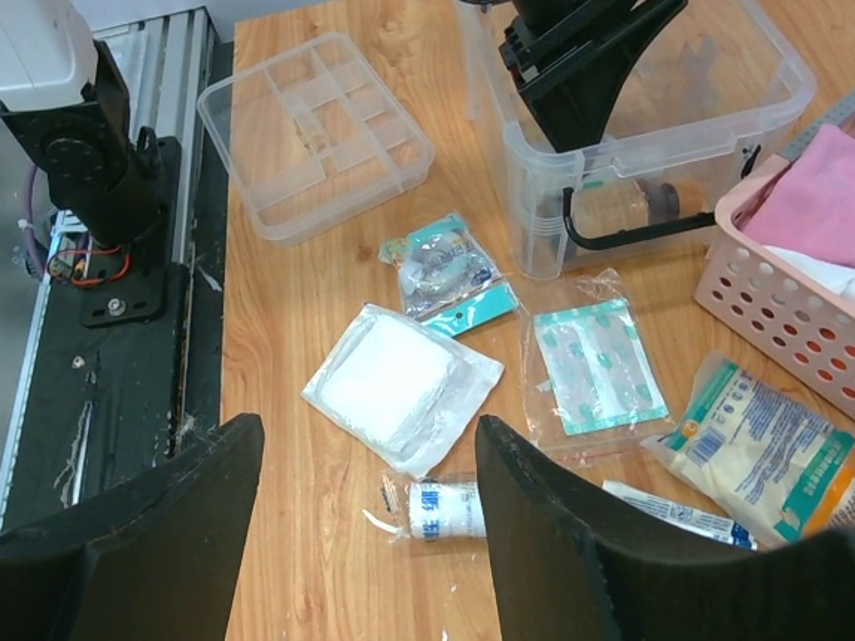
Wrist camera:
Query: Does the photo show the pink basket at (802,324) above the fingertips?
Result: yes
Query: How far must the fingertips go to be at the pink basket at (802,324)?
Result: around 11.6 inches
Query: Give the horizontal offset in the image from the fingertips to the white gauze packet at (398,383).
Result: right 0.4 inches
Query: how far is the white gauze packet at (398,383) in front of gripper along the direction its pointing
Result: around 6.0 inches
